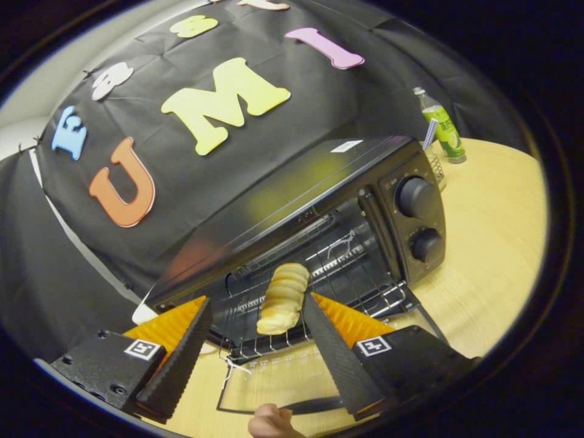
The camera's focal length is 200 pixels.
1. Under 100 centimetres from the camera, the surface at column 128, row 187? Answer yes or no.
yes
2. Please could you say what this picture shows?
The picture shows a gripper positioned at a bread roll in front of an open black toaster oven, on a table before a dark backdrop with colourful letters.
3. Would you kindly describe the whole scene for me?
A two-fingered gripper with orange and black jaws is in front of an open black toaster oven, with a pale ridged bread roll between its fingertips. The oven stands on a light wooden table, with a green-labelled bottle off to the right. Behind it, colourful letters and other cut-out shapes are fixed to a black cloth backdrop.
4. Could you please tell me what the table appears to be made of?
It appears to be made of light-coloured wood or a wood-effect material.
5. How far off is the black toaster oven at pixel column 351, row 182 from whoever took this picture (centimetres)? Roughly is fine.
approximately 14 centimetres
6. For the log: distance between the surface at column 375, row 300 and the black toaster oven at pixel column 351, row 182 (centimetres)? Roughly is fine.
approximately 16 centimetres
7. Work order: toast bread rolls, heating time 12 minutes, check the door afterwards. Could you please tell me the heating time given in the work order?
The heating time given is 12 minutes.
